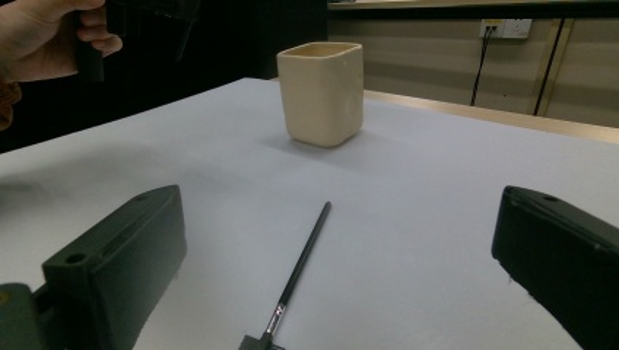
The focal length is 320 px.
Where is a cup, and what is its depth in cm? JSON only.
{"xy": [318, 66], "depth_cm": 33.2}
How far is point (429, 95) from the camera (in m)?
1.53
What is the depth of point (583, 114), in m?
1.20
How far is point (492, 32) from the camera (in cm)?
124.8
